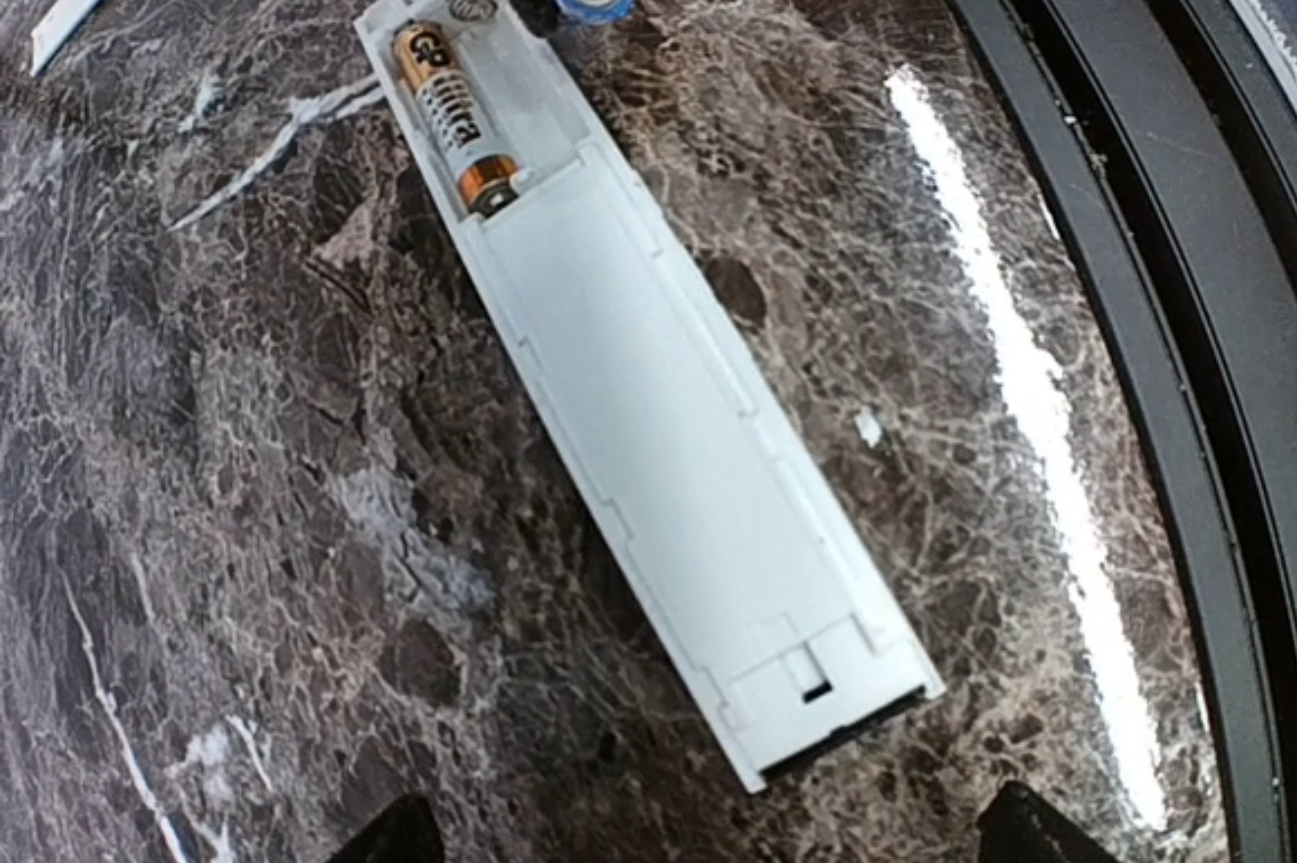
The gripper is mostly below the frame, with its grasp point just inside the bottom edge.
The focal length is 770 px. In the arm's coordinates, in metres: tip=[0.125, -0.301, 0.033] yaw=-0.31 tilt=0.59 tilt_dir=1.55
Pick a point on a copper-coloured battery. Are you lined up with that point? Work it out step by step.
Copper-coloured battery: at (484, 171)
Where the gripper would land: (741, 785)
Offset right in the image: about -0.033 m
Offset up in the image: about 0.096 m
Image right, in the arm's axes = (cos(yaw), sin(yaw)) = (cos(-0.31), sin(-0.31)) = (0.952, -0.305)
Image up, in the arm's axes = (-sin(yaw), cos(yaw)) = (0.305, 0.952)
Move = offset right * image right + offset up * image up = -0.033 * (0.952, -0.305) + 0.096 * (0.305, 0.952) = (-0.002, 0.101) m
New position = tip + move = (0.125, -0.301) + (-0.002, 0.101) = (0.123, -0.200) m
Distance to move = sqrt((-0.002)^2 + 0.101^2) = 0.101 m
Lined up (within 0.02 m)? 0.101 >= 0.02, so no
